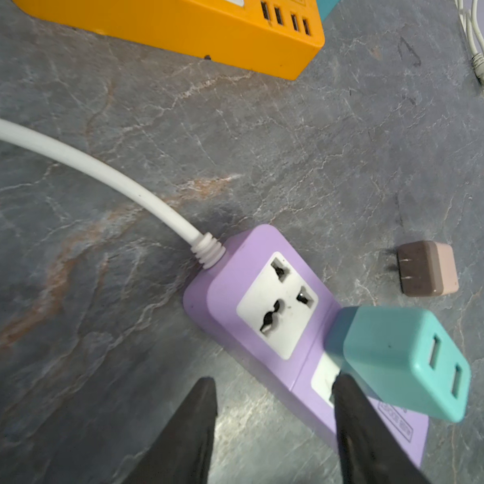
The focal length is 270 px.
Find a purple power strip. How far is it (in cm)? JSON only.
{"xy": [215, 291], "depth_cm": 10.9}
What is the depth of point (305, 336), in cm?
12.8
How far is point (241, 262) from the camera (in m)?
0.117
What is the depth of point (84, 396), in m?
0.105
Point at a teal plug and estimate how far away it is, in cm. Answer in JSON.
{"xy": [393, 347], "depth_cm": 10.4}
